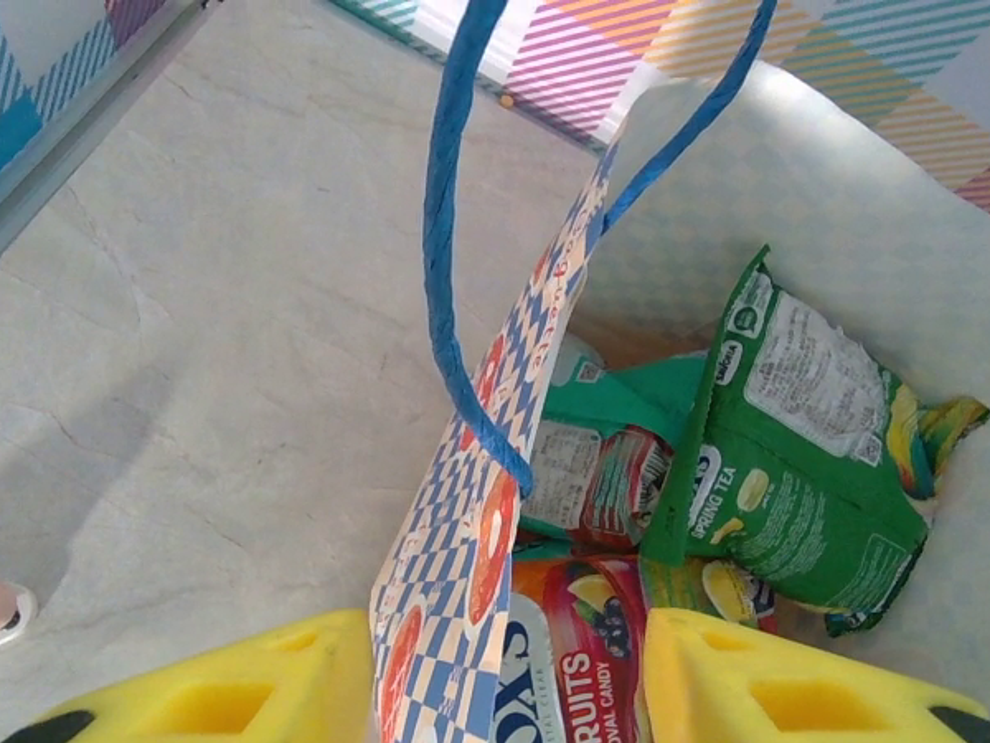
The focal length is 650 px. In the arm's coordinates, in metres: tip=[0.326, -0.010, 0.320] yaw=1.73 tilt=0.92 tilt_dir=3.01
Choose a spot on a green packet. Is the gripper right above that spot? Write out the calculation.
Green packet: at (812, 458)
Going straight down, the gripper lands at: (313, 671)
Gap right in the image ≈ 0.179 m
Gap up in the image ≈ 0.081 m
Image right, in the arm's axes = (cos(yaw), sin(yaw)) = (cos(1.73), sin(1.73)) = (-0.159, 0.987)
Image up, in the arm's axes = (-sin(yaw), cos(yaw)) = (-0.987, -0.159)
Move = gap right × image right + gap up × image up = 0.179 × (-0.159, 0.987) + 0.081 × (-0.987, -0.159) = (-0.108, 0.164) m
New position = tip + move = (0.326, -0.010) + (-0.108, 0.164) = (0.218, 0.154) m
Distance to move = √((-0.108)² + 0.164²) = 0.196 m
Lined up (within 0.02 m)? 0.196 ≥ 0.02, so no
